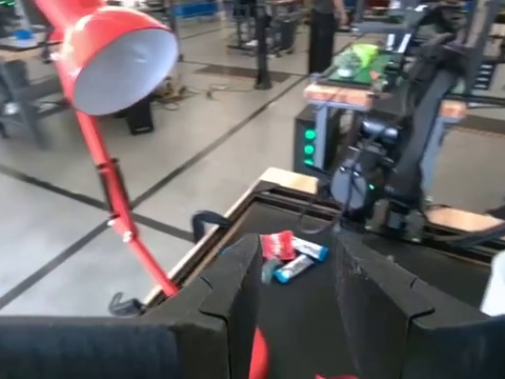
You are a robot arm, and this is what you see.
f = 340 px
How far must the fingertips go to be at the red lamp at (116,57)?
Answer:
30.4 cm
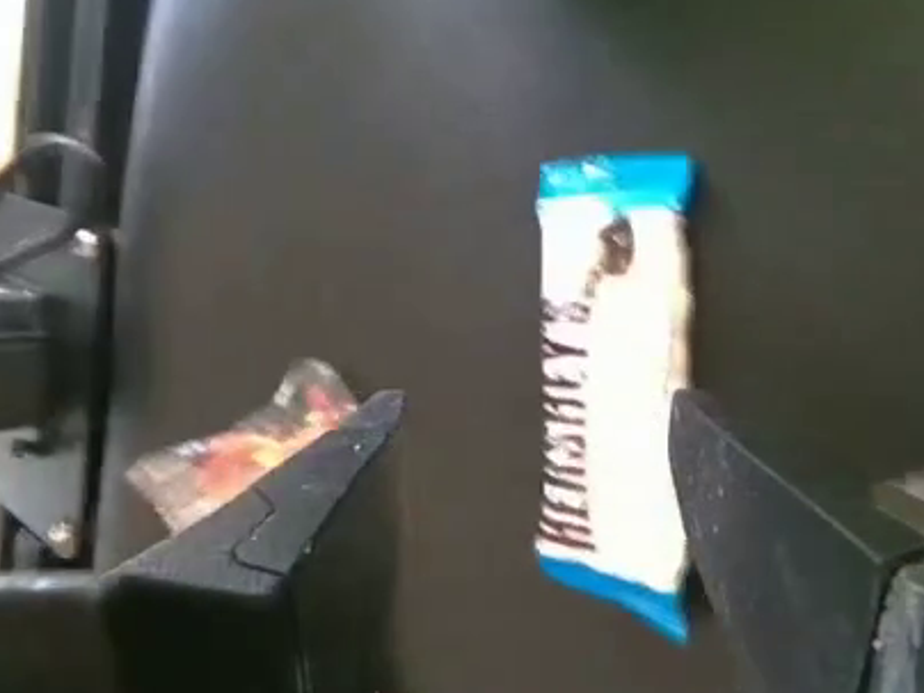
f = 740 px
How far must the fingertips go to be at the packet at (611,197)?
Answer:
6.1 cm
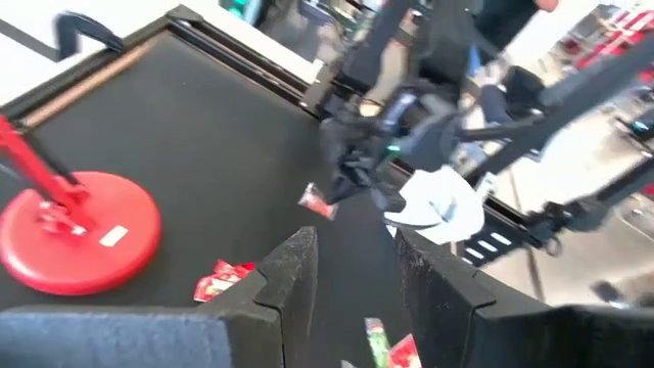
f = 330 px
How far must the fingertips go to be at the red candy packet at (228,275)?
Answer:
35.2 cm
